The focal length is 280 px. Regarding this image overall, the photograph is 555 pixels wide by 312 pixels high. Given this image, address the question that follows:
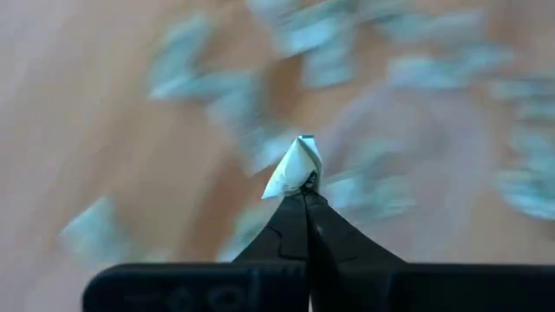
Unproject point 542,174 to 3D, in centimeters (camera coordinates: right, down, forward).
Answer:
(24.6, 1.5, 26.0)

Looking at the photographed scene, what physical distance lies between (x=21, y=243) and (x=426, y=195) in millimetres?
288

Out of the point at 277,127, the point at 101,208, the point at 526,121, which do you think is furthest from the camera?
the point at 526,121

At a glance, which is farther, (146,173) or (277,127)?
(277,127)

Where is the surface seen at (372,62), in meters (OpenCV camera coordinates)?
(0.080, -0.083, 0.242)

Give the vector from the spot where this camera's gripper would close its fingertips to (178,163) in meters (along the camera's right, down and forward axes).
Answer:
(-0.079, -0.016, 0.083)

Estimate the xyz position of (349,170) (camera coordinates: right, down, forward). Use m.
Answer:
(0.055, 0.009, 0.220)

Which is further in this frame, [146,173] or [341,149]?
[341,149]

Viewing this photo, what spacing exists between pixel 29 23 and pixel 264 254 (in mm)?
227

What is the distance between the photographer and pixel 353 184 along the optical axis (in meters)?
0.219

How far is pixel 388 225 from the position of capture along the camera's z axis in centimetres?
22.4

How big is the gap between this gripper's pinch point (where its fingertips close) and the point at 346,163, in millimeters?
120

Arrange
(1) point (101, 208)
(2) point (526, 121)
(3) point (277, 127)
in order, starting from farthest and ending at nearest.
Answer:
(2) point (526, 121) → (3) point (277, 127) → (1) point (101, 208)

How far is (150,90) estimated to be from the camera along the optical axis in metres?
0.193

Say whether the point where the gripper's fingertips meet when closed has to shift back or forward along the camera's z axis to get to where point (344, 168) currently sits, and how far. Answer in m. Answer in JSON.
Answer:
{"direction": "forward", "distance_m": 0.110}

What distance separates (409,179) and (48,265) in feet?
0.857

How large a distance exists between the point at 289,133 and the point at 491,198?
0.198 m

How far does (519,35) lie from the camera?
293 millimetres

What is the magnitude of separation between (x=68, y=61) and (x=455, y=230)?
0.323 metres

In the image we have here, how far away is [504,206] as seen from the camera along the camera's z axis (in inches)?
10.09

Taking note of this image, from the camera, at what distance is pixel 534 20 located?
0.303 metres

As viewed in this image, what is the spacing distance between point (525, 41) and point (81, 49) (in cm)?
41.0

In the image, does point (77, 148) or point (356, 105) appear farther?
point (356, 105)

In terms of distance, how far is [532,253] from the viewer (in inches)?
10.12

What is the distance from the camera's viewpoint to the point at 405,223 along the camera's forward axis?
229 mm

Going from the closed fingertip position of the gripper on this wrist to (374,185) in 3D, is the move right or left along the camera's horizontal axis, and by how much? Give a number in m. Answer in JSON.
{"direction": "right", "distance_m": 0.066}

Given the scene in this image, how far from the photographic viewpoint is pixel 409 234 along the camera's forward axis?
0.749 ft
